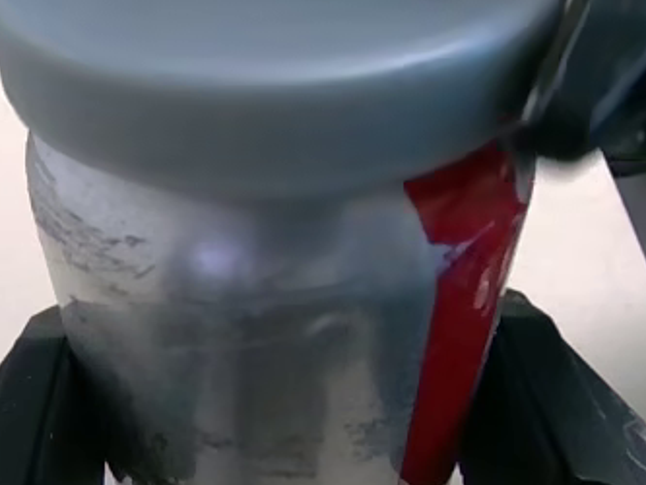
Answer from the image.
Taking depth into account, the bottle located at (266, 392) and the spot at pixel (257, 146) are 0.03 metres apart.
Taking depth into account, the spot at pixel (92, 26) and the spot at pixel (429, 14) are 0.03 metres apart.
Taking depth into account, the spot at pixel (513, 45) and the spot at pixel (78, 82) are 0.04 metres apart.
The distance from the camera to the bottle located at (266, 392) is 0.09 metres.
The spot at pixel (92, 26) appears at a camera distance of 0.07 metres.
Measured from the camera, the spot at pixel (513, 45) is 0.07 metres away.
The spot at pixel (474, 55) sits 0.07 metres from the camera.
